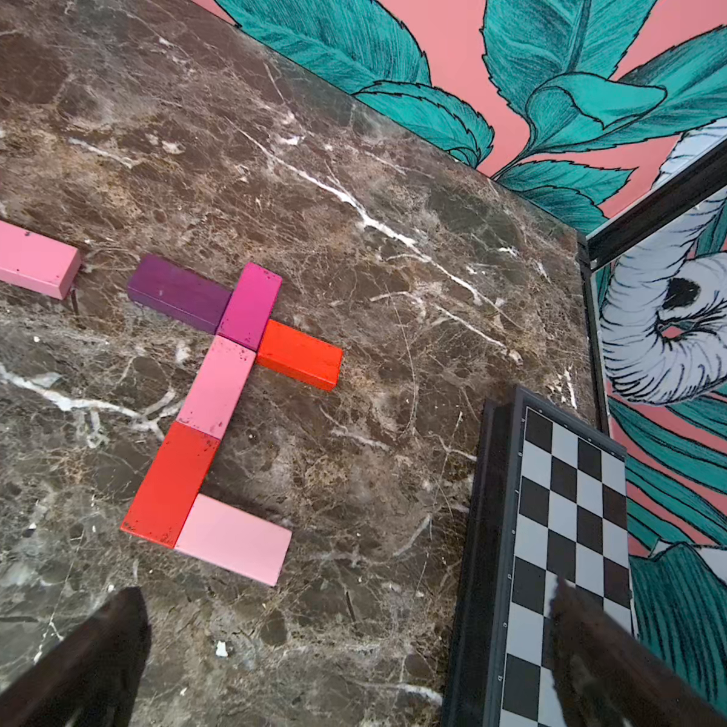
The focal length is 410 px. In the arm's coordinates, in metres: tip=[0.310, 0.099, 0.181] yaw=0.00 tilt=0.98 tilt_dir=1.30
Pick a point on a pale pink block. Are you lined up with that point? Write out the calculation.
Pale pink block: pixel (231, 538)
Where the gripper would land if lowered straight down: (236, 595)
Error right in the image: about -0.008 m
Error up in the image: about 0.027 m
Image right, in the arm's axes = (cos(yaw), sin(yaw)) = (cos(0.00), sin(0.00)) = (1.000, 0.000)
Image up, in the arm's axes = (-sin(yaw), cos(yaw)) = (0.000, 1.000)
Move = error right * image right + error up * image up = -0.008 * (1.000, 0.000) + 0.027 * (0.000, 1.000) = (-0.008, 0.027) m
New position = tip + move = (0.310, 0.099) + (-0.008, 0.027) = (0.302, 0.126) m
Length of the move = sqrt((-0.008)^2 + 0.027^2) = 0.028 m
Lined up (within 0.02 m)? 0.028 >= 0.02, so no
